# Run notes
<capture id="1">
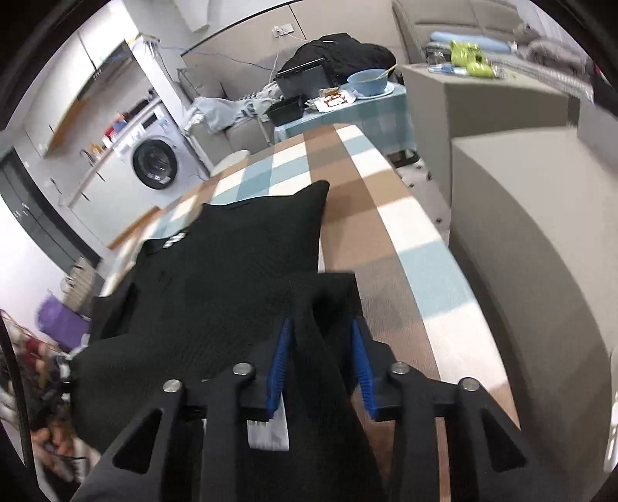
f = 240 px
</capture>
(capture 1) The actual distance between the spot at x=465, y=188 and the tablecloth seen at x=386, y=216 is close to 9.1 cm.
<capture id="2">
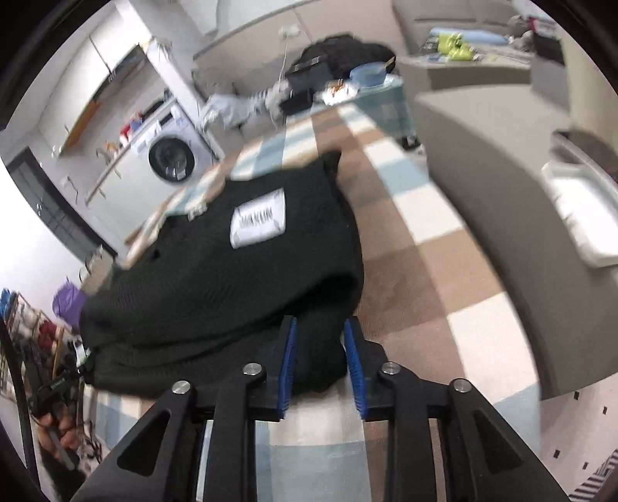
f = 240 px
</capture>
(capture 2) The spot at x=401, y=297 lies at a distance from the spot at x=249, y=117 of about 172.1 cm.
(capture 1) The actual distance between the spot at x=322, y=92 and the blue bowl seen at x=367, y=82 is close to 19.4 cm.
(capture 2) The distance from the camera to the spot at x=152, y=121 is 136.0 cm.
